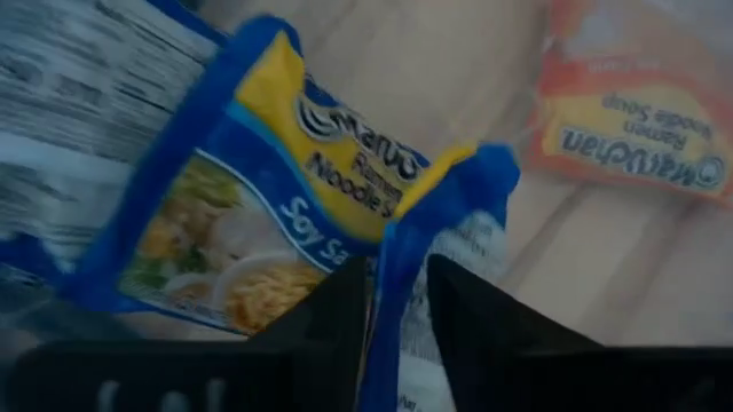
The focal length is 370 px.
<question>How far to the left or right of where the gripper is pointing is the blue-and-yellow Maruchan noodle packet near (270,183)? Round it.</question>
<answer>Something like 5 cm to the left.</answer>
<question>Tell me how far into the scene the blue-and-yellow Maruchan noodle packet near (270,183) sits, measured from the camera. Round it.</question>
<answer>I'd say 14 cm.</answer>
<question>As viewed from the wrist camera, by how much is the blue-and-yellow Maruchan noodle packet near (270,183) above or below the gripper's line? Round it.</question>
<answer>Moving 2 cm up aligns it.</answer>
